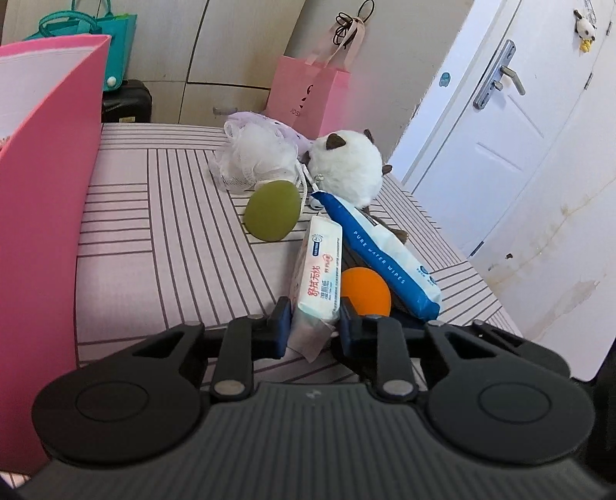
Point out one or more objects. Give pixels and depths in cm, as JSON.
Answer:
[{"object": "orange ball", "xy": [366, 290], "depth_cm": 16.6}, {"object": "green egg", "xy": [273, 212], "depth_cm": 20.2}, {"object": "striped tablecloth", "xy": [153, 246], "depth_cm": 17.2}, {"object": "blue wipes pack", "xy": [379, 253], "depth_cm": 18.0}, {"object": "white tissue pack", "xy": [317, 275], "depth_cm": 15.7}, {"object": "door", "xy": [496, 153], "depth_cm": 78.3}]

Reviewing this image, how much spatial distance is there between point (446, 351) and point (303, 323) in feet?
0.26

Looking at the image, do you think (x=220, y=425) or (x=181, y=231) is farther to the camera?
(x=181, y=231)

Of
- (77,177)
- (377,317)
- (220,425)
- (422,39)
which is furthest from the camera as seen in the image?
(422,39)

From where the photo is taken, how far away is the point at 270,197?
0.20m

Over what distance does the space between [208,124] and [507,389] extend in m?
1.15

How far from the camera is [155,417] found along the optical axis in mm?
42

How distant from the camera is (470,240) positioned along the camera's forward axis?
47.73 inches

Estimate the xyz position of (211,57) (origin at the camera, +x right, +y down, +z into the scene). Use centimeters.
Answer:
(-34.2, -61.6, 79.2)

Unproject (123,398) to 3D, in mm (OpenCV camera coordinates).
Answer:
(-41, 35, 45)

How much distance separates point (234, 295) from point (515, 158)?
3.672 ft

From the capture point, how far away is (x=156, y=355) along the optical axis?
0.246ft

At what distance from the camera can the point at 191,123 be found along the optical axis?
953 millimetres

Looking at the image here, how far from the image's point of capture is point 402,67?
560mm

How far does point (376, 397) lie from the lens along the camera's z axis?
56 millimetres

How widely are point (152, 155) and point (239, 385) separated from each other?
0.25 meters

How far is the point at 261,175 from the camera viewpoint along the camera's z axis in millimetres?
225

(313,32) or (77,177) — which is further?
(313,32)
